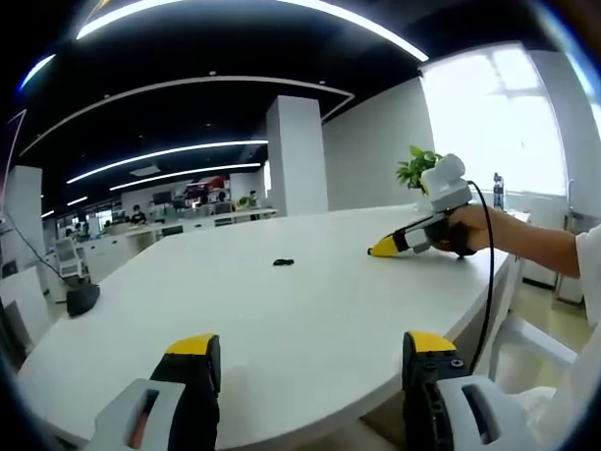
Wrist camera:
Q: Quick one: depth of the green plant at column 416, row 168? A rough figure will do.
A: About 1.0 m.
Q: Does the spot at column 422, row 221 fall at a range of less than 0.5 m from the camera? (yes/no)
A: Yes.
Q: I'd like the distance from the camera to the spot at column 239, row 140. A rough figure will do.
A: About 4.5 m.
Q: Which one's further back, the spot at column 209, row 377 or the spot at column 278, row 139?
A: The spot at column 278, row 139.
Q: Has the spot at column 308, row 109 got more than 4.7 m of space between it and the camera? (yes/no)
A: No.
Q: What's the distance to the spot at column 258, row 362 from the camera position? A rough figure will do.
A: About 0.1 m.
Q: If I drew a straight line from the green plant at column 416, row 168 to the spot at column 258, row 362, how long would it be? A rough figure will do.
A: About 1.2 m.
